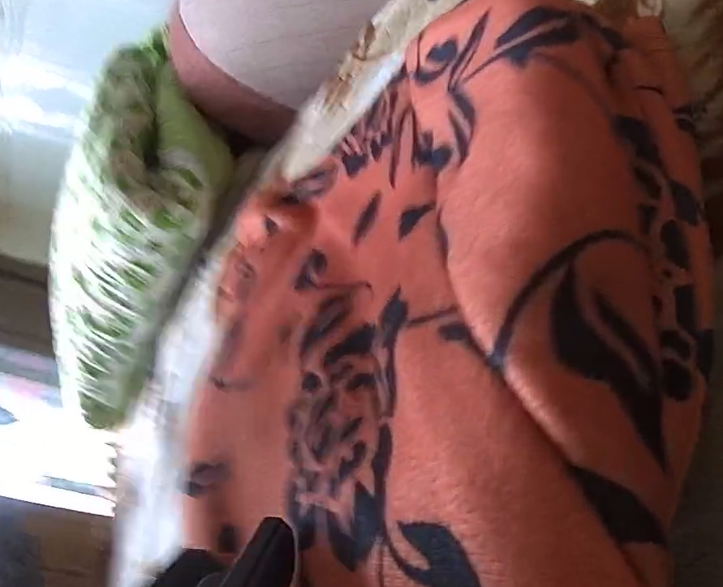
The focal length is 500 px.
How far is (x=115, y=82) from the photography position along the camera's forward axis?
584mm

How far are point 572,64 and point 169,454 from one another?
48.5cm

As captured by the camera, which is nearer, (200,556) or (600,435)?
(600,435)

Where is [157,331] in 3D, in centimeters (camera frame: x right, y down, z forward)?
(-26.6, 3.9, 60.9)

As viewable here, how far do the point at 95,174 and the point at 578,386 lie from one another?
57.7 cm

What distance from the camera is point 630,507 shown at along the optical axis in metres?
0.056

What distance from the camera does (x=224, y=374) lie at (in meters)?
0.187

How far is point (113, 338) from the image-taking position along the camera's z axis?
58.9cm

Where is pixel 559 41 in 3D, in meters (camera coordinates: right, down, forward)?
(0.037, -0.053, 0.086)

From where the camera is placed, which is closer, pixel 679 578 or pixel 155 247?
pixel 679 578

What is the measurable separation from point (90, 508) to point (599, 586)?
126.6 centimetres

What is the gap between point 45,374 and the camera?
107.5 centimetres

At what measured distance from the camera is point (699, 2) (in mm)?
119

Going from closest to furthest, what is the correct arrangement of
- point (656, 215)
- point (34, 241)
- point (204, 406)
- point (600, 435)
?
point (600, 435) < point (656, 215) < point (204, 406) < point (34, 241)

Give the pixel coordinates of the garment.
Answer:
(481,404)

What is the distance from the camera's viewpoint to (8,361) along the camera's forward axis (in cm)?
102.7

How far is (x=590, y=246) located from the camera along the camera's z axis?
69 millimetres

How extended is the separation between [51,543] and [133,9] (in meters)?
1.826
